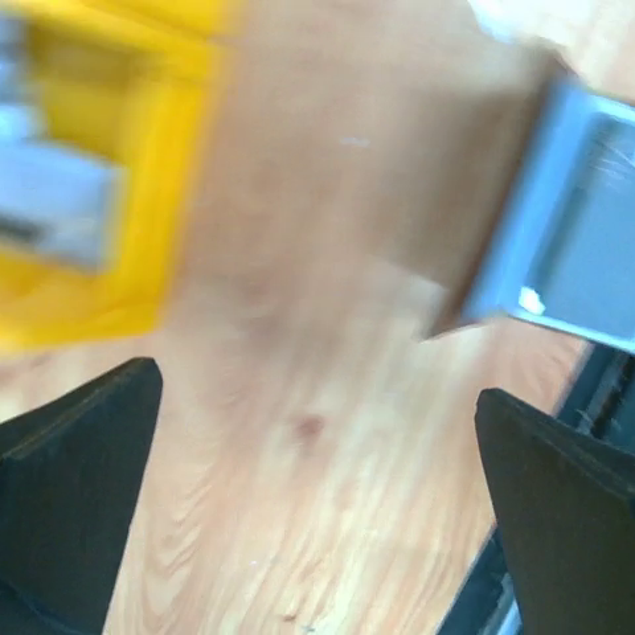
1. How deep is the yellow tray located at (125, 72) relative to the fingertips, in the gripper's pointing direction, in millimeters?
150 millimeters.
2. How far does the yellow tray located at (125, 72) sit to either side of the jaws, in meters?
0.080 meters to the left.
